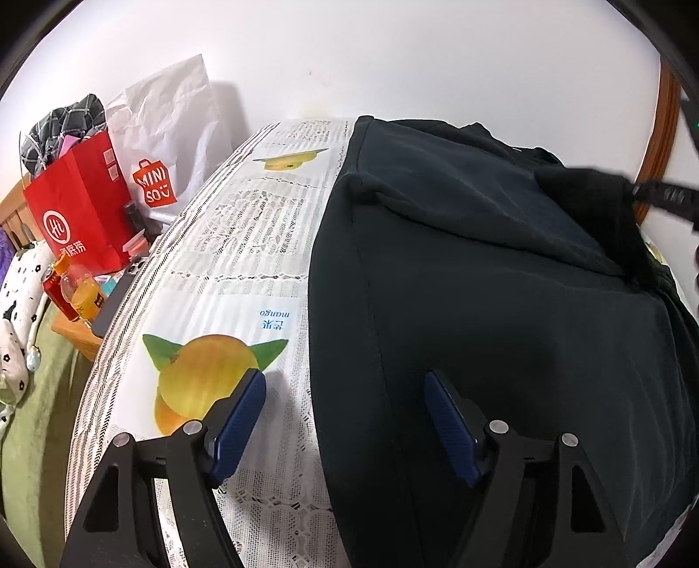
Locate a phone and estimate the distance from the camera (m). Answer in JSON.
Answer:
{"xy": [118, 292], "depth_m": 0.270}

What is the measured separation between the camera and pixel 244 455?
90 mm

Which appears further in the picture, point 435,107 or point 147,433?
point 435,107

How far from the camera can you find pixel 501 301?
136 mm

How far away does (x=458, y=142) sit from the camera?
0.313 m

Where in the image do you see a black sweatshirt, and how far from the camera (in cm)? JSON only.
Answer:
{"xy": [501, 270], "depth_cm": 15.2}

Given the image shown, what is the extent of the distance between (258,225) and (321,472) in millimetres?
162

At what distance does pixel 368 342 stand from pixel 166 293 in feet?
0.411

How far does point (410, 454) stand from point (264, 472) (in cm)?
5.7

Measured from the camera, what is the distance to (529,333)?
4.86 inches

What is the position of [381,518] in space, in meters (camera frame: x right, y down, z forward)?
(0.013, 0.077, 0.074)

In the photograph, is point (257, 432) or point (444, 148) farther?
point (444, 148)

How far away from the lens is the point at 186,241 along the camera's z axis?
0.564 feet

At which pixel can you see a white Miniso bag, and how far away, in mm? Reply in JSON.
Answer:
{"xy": [170, 130], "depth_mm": 286}

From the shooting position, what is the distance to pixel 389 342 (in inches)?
4.79

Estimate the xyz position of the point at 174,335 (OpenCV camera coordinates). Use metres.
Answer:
(-0.091, 0.017, 0.123)

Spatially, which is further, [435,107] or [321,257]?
[435,107]

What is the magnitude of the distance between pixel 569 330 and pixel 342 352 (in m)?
0.140

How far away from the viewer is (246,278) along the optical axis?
0.490 feet

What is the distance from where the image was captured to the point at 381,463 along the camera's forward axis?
88mm

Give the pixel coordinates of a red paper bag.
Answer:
[79,209]
